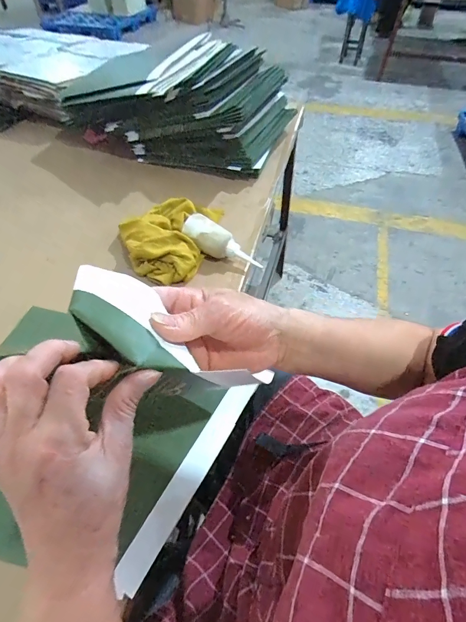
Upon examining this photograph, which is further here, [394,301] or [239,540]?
[394,301]

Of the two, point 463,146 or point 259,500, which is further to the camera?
point 463,146

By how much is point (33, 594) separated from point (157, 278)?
0.507m

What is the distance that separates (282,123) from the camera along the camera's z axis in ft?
3.349

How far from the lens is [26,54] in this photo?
1142mm

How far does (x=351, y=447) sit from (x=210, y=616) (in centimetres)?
35.5

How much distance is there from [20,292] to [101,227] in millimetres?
236

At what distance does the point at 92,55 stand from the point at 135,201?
694 millimetres

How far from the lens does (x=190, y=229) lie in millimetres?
661

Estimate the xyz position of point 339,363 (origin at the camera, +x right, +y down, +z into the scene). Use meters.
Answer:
(0.096, 0.048, 0.311)

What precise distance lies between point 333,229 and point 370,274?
388 mm

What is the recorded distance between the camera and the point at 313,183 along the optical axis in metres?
2.311

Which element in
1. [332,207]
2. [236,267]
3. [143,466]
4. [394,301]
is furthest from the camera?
[332,207]

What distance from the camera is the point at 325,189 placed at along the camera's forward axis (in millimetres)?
2291

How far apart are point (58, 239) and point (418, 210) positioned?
210.1 cm

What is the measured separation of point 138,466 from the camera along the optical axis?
432mm

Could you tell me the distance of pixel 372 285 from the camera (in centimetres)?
168.4

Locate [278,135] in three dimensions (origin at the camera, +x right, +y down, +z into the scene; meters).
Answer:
(0.135, -0.524, 1.031)

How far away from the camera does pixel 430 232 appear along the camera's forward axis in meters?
1.973

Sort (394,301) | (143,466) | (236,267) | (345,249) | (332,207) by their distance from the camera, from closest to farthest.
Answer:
(143,466) < (236,267) < (394,301) < (345,249) < (332,207)

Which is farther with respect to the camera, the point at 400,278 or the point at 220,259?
the point at 400,278

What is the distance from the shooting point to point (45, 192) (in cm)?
82.3

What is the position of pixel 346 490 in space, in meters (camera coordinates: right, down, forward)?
(0.059, 0.093, 0.178)
